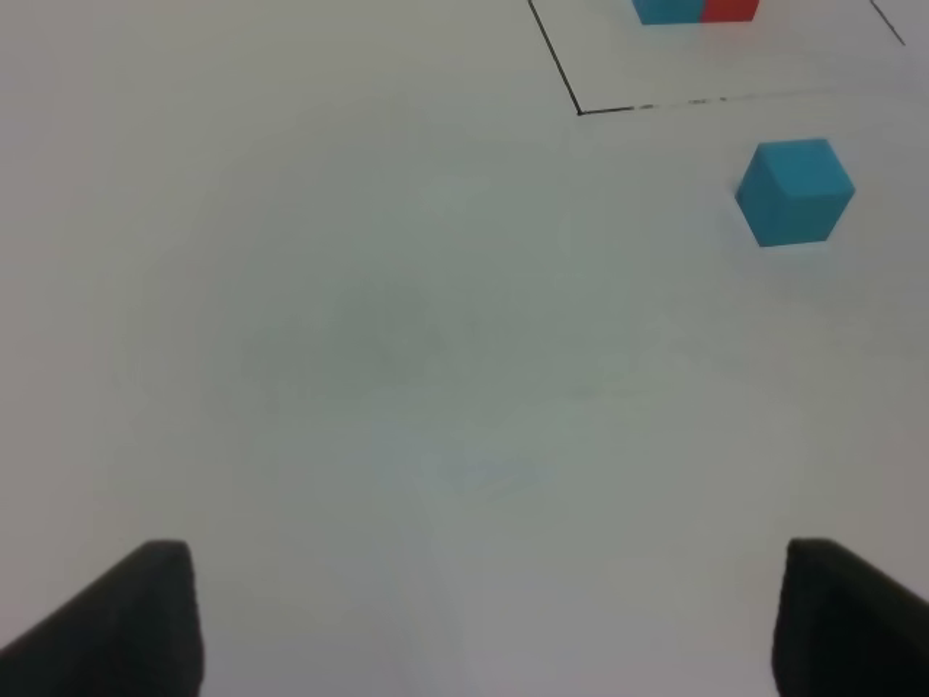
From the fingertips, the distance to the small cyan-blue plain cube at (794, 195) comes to 37.1 centimeters.
